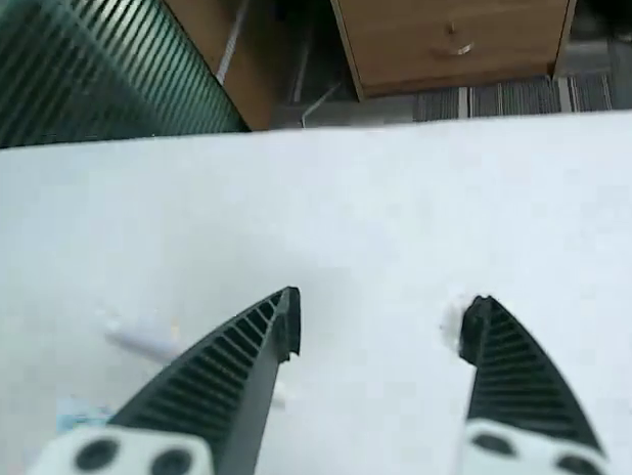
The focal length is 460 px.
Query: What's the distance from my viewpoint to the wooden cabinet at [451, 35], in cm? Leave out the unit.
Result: 121.4
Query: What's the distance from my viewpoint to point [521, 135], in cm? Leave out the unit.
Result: 32.4
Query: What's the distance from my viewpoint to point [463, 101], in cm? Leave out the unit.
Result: 133.8
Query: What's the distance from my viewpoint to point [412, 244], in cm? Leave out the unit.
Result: 30.6
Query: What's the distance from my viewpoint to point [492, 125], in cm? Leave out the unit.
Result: 33.5
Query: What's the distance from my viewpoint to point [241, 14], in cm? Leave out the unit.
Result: 137.4
